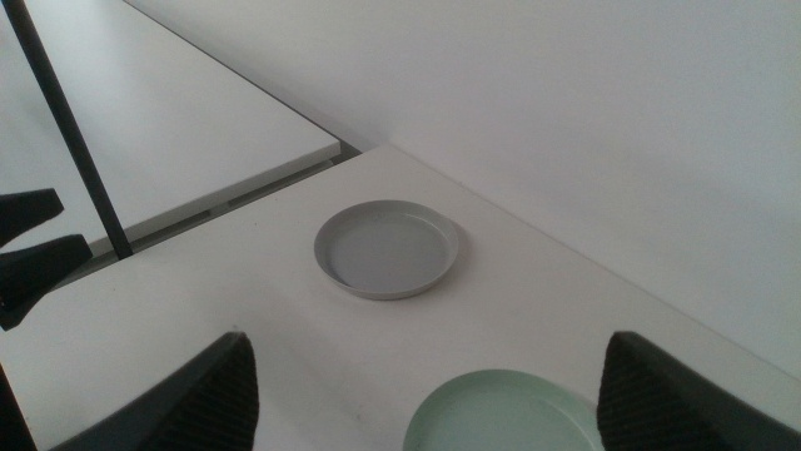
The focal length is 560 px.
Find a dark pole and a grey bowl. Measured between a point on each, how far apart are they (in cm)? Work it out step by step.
Dark pole: at (69, 132), depth ≈ 60.7 cm
Grey bowl: at (384, 249), depth ≈ 73.4 cm
Offset in the image plane ≈ 35.9 cm
Depth offset = 73.4 − 60.7 = 12.7 cm
Distance = √(offset in the image plane² + depth offset²) = √(35.9² + 12.7²) = 38.1 cm
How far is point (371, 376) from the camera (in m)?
0.578
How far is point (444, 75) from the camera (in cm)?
78.1
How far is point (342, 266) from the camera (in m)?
0.707
